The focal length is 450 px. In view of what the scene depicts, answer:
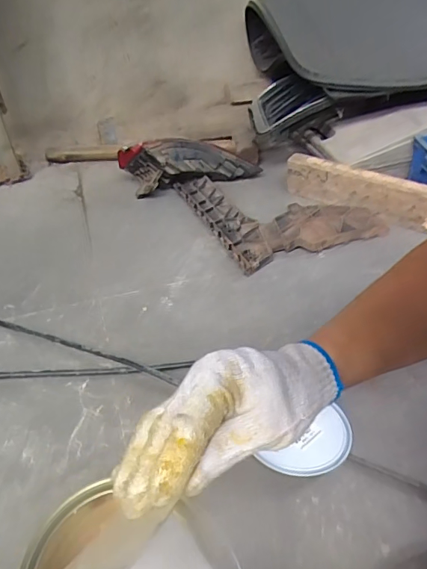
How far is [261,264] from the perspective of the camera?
91.8 cm

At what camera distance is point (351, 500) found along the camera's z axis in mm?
562

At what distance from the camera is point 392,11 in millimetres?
1192

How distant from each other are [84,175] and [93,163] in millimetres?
79

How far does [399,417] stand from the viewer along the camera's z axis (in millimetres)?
658

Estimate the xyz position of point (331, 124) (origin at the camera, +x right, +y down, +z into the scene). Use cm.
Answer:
(30.9, -41.9, 118.8)

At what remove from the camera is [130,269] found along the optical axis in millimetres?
926

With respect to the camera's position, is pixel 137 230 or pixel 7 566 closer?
pixel 7 566

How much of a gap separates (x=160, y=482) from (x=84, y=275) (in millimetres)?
717

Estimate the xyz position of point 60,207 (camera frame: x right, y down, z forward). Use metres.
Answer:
(-0.377, -0.189, 1.138)

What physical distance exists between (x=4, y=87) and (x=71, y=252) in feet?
2.349

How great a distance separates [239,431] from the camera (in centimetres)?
29.1

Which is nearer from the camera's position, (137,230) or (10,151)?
(137,230)

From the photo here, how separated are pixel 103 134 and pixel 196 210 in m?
0.599

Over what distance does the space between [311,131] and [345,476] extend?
0.929m

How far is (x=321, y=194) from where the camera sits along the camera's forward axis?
3.617 feet

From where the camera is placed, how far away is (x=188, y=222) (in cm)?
106.7

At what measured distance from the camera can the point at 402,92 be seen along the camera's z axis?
3.506 feet

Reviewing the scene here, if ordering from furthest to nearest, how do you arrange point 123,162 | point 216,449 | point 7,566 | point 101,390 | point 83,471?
point 123,162 → point 101,390 → point 83,471 → point 7,566 → point 216,449

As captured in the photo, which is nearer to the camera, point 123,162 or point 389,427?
point 389,427

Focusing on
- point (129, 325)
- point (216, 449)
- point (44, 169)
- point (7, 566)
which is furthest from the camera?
point (44, 169)

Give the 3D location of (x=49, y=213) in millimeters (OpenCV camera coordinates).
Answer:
(-396, -172, 1113)

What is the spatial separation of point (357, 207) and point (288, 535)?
2.400 ft
